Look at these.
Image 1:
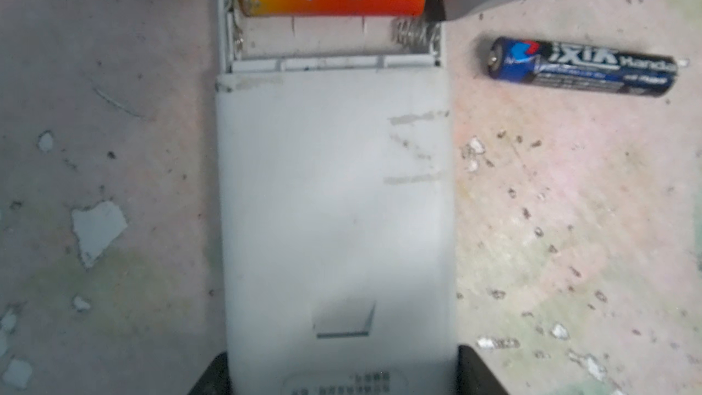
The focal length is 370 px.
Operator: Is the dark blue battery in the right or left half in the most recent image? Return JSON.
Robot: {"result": "right"}
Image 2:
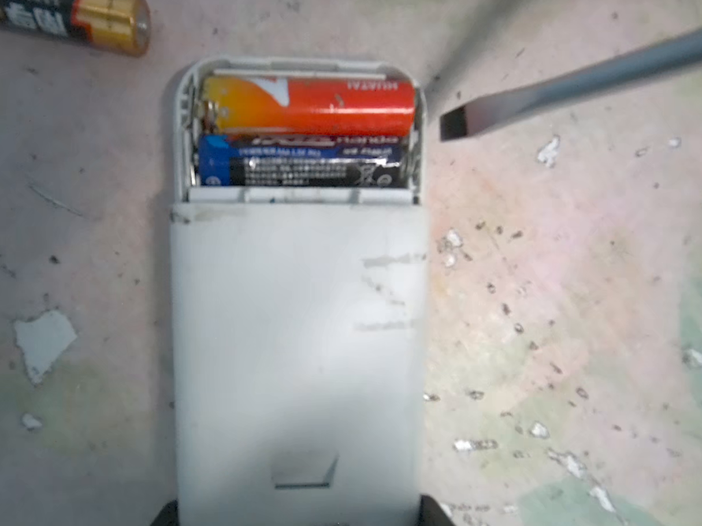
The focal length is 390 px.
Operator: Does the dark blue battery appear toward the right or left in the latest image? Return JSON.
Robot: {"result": "left"}
